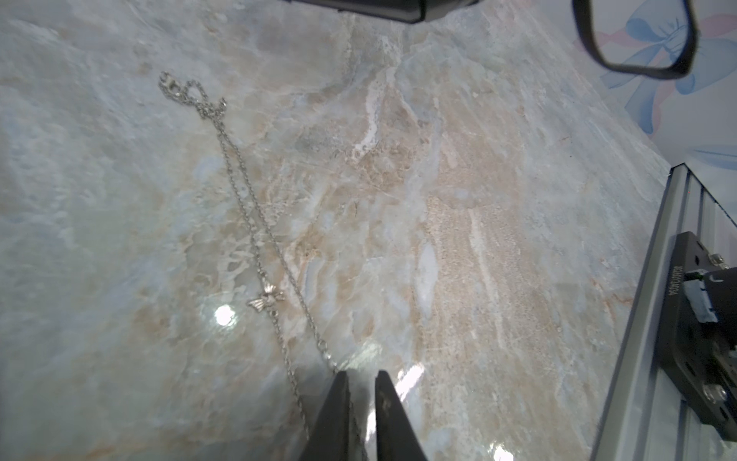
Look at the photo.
How far does the TCP still need to travel forward to reach the level of the small pendant located at (270, 296), in centimetres?
1.7
How big a vertical shift, in the gripper's own frame, aims the gripper at the small pendant located at (270, 296), in centimetres? Use signs: + is up.
2.2
What lateral offset do the fingertips have to make up to be aligned with the small pendant located at (270, 296), in centimetres? Count right as positive.
-3.6
